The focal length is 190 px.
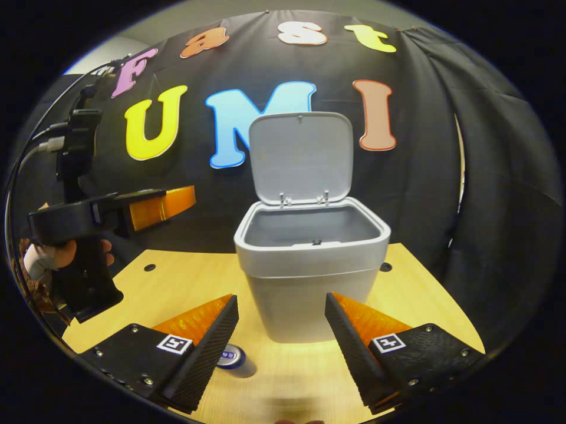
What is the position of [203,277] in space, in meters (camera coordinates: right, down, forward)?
(-0.255, 0.234, 0.527)

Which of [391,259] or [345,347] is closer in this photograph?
[345,347]

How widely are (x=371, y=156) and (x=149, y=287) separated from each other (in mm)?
878

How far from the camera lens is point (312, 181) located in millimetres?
349

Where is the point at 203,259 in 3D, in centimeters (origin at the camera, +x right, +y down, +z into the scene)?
(-29.4, 19.7, 62.7)

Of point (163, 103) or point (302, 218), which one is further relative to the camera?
point (163, 103)

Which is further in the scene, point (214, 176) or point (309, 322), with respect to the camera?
point (214, 176)

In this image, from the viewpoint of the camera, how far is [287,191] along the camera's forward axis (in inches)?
14.16

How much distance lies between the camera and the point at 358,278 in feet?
0.669

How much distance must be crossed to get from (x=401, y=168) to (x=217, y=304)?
26.66 inches

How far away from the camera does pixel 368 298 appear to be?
39.8 cm

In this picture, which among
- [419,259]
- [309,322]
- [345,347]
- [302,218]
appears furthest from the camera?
[419,259]

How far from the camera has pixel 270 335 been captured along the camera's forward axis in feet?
0.944

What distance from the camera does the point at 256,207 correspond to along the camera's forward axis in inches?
13.91

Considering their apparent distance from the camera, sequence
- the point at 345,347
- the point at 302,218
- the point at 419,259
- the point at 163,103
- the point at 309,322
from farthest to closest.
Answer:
the point at 419,259, the point at 163,103, the point at 302,218, the point at 309,322, the point at 345,347

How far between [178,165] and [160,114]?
9.26 inches

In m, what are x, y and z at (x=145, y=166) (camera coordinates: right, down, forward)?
(-0.506, -0.194, 0.537)

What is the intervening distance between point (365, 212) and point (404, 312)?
318mm

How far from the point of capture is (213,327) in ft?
0.276

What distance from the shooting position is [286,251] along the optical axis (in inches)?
7.37

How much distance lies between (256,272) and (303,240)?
0.209m

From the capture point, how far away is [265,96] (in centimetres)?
46.4

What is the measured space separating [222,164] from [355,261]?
1.608ft
